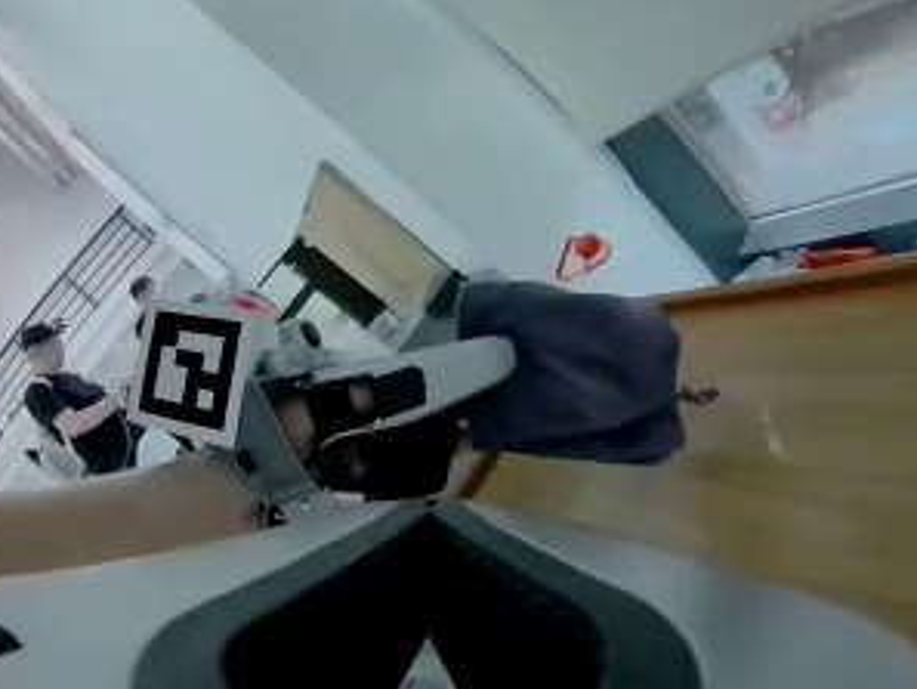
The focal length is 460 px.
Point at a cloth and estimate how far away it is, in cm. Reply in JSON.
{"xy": [585, 369], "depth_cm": 23.5}
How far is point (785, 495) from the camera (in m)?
0.210
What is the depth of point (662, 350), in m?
0.233
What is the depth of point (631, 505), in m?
0.293
